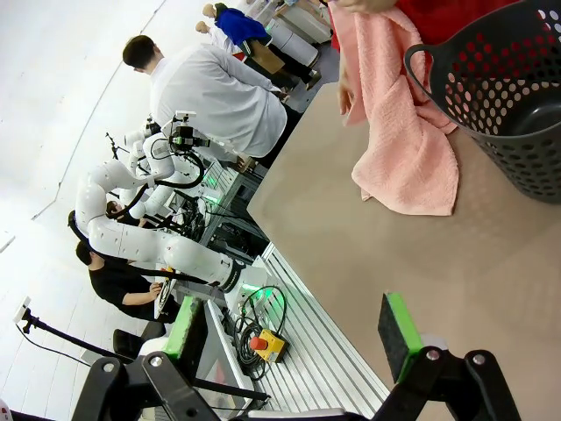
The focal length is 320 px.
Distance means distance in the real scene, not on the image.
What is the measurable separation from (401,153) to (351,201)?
17.9cm

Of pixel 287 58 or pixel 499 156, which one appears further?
pixel 287 58

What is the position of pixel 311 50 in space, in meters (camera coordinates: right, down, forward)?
(0.378, -2.086, 3.605)

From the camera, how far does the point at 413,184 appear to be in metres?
0.59

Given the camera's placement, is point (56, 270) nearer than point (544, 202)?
No

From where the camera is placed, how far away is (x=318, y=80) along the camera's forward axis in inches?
143.48

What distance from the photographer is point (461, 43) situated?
0.35 metres

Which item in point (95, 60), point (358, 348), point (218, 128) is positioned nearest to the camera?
point (358, 348)

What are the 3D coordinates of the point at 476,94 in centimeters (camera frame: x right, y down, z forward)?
(29.2, -18.3, 38.8)

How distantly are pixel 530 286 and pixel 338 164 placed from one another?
1.982 feet

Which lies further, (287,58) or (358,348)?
(287,58)

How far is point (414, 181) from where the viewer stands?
590 millimetres

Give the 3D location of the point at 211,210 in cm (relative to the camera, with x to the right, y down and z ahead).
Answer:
(-53.5, -5.2, 239.6)

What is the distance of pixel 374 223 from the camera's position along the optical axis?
2.113 feet

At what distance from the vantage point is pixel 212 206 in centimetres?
238.0

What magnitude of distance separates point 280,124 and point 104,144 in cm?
304.2

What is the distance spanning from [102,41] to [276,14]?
2.18 meters

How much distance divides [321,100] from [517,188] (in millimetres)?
887

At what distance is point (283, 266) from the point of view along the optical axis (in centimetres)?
112.5

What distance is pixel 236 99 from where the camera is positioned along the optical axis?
1.42m

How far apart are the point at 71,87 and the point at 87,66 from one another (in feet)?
1.08

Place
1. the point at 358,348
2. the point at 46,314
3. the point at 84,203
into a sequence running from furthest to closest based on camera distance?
the point at 46,314
the point at 84,203
the point at 358,348

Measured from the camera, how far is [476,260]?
0.42m
